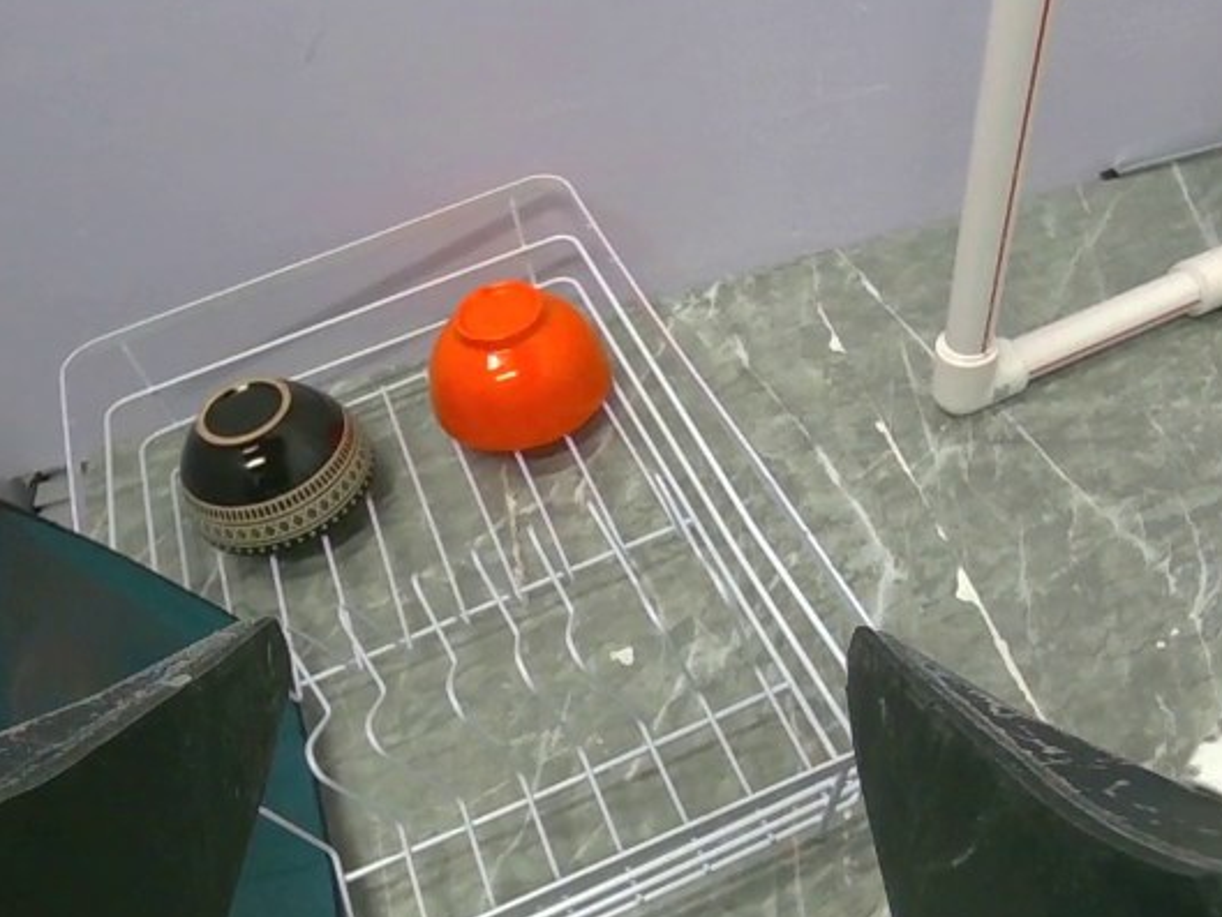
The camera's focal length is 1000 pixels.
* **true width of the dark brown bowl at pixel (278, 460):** 10.4 cm
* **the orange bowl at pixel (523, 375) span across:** 10.4 cm
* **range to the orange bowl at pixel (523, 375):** 55.7 cm
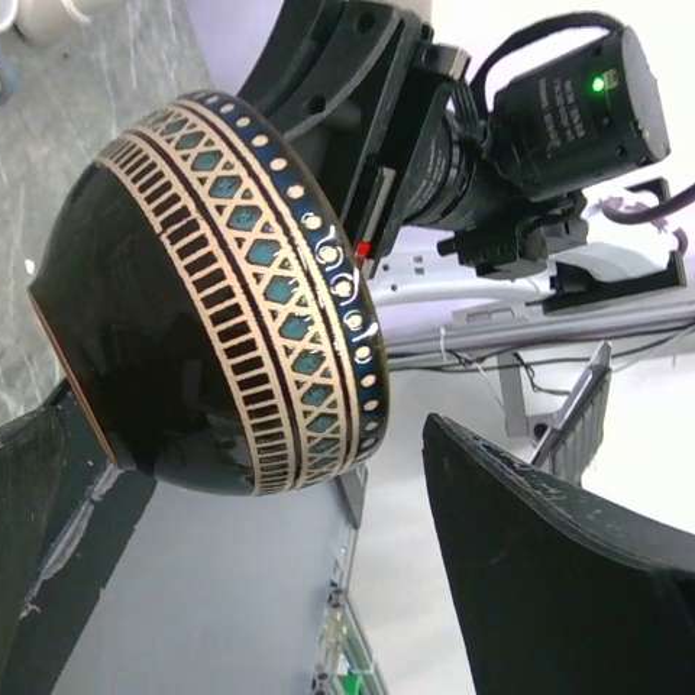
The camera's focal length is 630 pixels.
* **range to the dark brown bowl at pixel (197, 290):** 12.4 cm
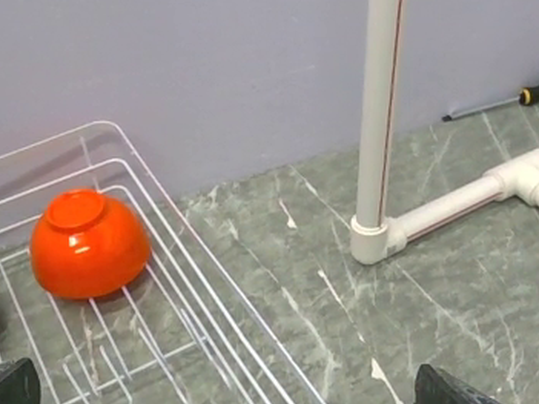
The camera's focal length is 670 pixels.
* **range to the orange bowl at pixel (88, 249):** 56.9 cm
